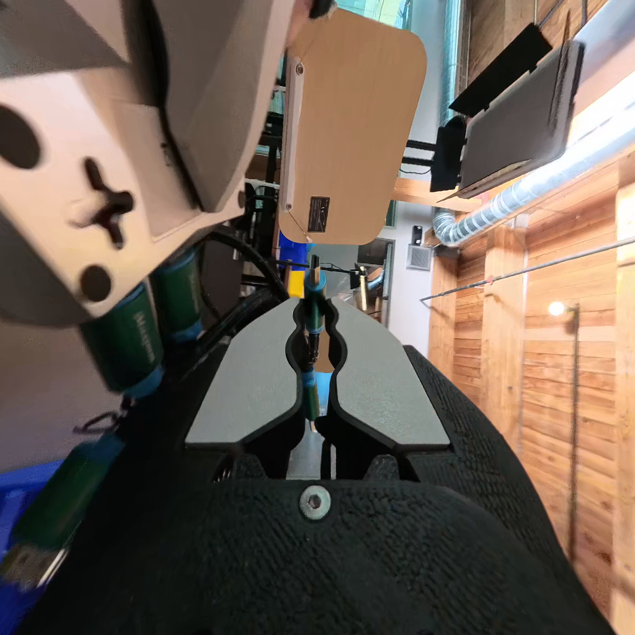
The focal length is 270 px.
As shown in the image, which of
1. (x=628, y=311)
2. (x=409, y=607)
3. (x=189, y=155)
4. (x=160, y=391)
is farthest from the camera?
(x=628, y=311)

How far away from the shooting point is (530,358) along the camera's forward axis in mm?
2795

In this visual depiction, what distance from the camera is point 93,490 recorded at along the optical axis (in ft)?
0.276

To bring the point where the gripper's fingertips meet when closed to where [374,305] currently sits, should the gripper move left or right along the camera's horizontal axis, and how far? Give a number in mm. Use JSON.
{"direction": "right", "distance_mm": 1048}

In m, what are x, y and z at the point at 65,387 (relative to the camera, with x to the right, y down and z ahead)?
(-0.225, 0.062, 0.237)

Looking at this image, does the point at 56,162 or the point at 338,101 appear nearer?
the point at 56,162

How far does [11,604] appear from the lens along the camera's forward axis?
0.639 ft

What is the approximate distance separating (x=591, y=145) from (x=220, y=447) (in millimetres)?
2594

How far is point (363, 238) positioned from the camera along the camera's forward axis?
0.601 meters

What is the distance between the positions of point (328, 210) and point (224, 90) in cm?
51.2

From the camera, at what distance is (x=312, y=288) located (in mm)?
128

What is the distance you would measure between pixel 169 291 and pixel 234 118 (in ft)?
0.181

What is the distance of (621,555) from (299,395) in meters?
2.827

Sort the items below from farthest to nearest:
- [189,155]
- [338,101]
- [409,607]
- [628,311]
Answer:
[628,311], [338,101], [189,155], [409,607]

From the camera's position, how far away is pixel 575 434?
224.9 centimetres

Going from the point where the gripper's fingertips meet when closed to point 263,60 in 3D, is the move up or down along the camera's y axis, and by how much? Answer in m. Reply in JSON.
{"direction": "up", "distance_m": 0.047}

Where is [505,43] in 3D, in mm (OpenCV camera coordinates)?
(2279, -3315, 3223)

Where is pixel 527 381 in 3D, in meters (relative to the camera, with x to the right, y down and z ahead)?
(2.218, 0.678, 2.820)

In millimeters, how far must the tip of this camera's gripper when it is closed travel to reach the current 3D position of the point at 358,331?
48

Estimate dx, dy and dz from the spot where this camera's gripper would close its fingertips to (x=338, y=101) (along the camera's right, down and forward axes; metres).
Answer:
(0.034, -0.345, 0.292)

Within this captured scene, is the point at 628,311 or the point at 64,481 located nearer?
the point at 64,481

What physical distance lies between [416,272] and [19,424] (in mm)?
4477

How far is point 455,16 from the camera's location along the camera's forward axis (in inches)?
140.96

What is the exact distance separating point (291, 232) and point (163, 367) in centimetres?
48.3

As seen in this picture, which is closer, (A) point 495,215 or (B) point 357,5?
(A) point 495,215

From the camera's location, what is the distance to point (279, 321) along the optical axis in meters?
0.107

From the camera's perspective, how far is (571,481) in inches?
87.74
